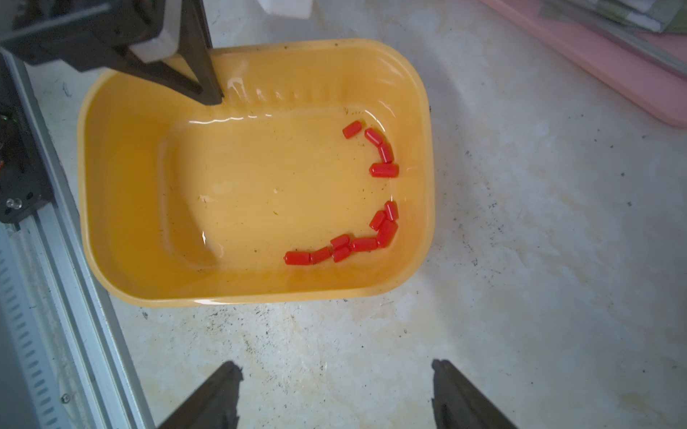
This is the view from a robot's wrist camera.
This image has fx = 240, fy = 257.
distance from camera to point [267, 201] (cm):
23.7
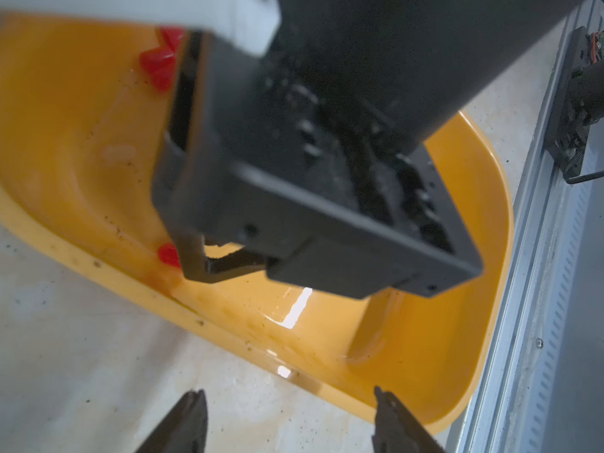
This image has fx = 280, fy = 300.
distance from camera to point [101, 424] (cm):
11.9
